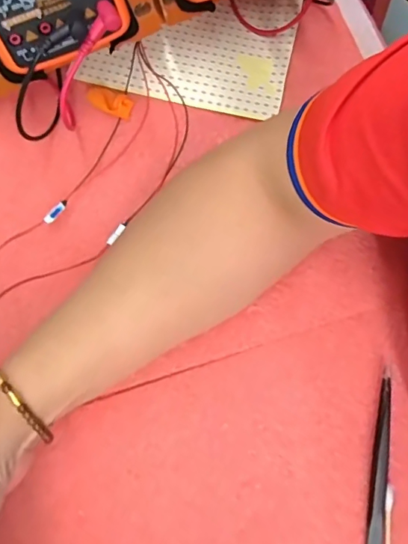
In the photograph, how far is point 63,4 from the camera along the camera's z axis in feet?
0.81

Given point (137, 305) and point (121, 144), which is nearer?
point (137, 305)

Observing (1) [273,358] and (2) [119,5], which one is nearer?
(2) [119,5]

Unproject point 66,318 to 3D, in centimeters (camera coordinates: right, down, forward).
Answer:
(-7.3, 2.0, 26.2)

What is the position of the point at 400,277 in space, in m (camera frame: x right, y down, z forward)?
(0.130, -0.001, 0.324)

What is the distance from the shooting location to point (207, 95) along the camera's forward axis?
0.34 meters

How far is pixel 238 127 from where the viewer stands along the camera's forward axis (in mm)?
336

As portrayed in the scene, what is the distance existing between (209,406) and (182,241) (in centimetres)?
11.0

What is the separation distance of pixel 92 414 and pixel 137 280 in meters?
0.10

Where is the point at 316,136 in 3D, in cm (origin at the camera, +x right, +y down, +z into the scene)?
(5.7, -6.9, 22.6)

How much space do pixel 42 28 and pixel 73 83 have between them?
81 millimetres

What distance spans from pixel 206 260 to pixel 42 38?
0.552 ft

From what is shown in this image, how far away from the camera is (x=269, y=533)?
31.4 centimetres

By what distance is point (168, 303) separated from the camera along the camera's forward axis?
0.27 meters

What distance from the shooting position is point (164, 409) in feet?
1.05

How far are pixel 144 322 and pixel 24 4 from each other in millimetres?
195

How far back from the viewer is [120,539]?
1.035 ft

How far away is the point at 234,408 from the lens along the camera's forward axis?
32.0 centimetres

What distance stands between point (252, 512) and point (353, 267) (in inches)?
6.02

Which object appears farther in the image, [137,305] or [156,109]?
[156,109]

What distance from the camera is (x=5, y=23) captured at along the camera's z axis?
246 millimetres
